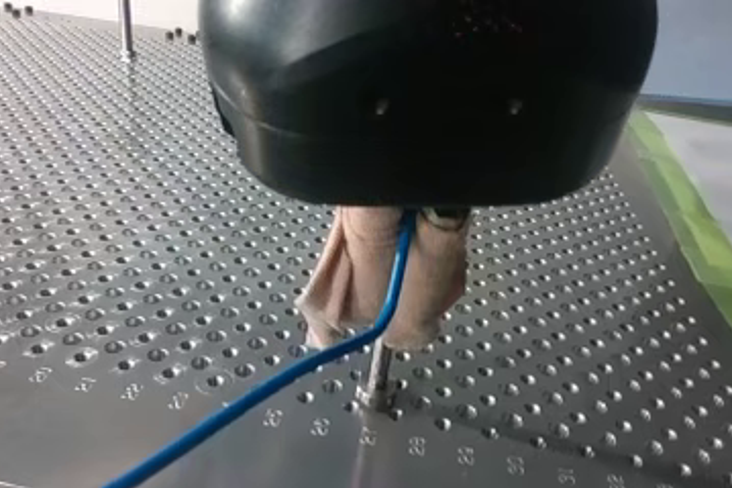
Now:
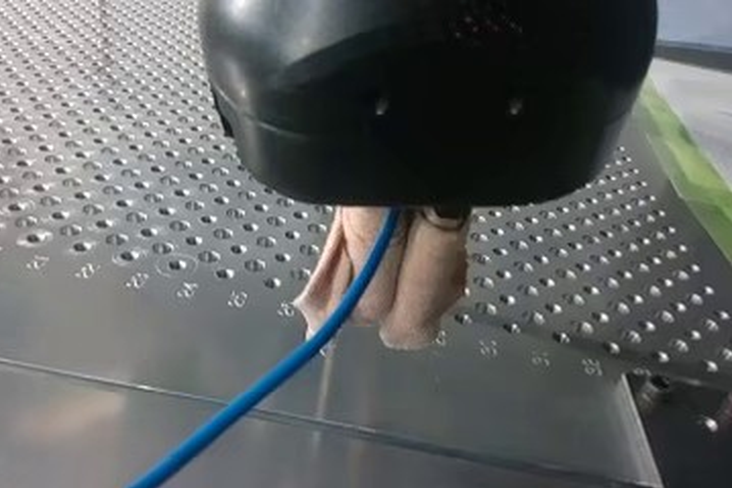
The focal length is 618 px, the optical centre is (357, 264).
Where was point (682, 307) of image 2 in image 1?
[703, 411]
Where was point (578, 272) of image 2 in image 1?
[600, 374]
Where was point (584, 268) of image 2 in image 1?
[605, 369]
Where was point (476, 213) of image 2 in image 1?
[498, 308]
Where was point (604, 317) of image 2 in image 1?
[627, 426]
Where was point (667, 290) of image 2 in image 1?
[688, 392]
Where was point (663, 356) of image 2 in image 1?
[686, 469]
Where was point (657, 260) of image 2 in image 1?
[678, 357]
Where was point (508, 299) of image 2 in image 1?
[533, 407]
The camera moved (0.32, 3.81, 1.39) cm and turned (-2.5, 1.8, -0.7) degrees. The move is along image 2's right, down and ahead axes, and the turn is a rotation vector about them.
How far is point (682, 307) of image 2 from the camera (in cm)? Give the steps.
Match in image 1: (703, 411)
Lens distortion: small
Corrected for the turn = (703, 411) rotated by (2.5, -1.8, 0.7) degrees = (673, 385)
Disparity in y = 385 - 307 = 78 px
Pixels from centre = 385 - 264 = 121 px
Depth = (focal length * move down - pixels from centre * move ahead) / disparity = (618 * 3.81 - 121 * 1.39) / 78 = (2354.58 - 168.19) / 78 = 2186.39 / 78 = 28.0 cm
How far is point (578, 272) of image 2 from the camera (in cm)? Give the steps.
Match in image 1: (600, 374)
Lens distortion: small
Corrected for the turn = (600, 374) rotated by (2.5, -1.8, 0.7) degrees = (575, 348)
Disparity in y = 348 - 272 = 76 px
Pixels from centre = 348 - 264 = 84 px
Depth = (focal length * move down - pixels from centre * move ahead) / disparity = (618 * 3.81 - 84 * 1.39) / 76 = (2354.58 - 116.76) / 76 = 2237.82 / 76 = 29.4 cm
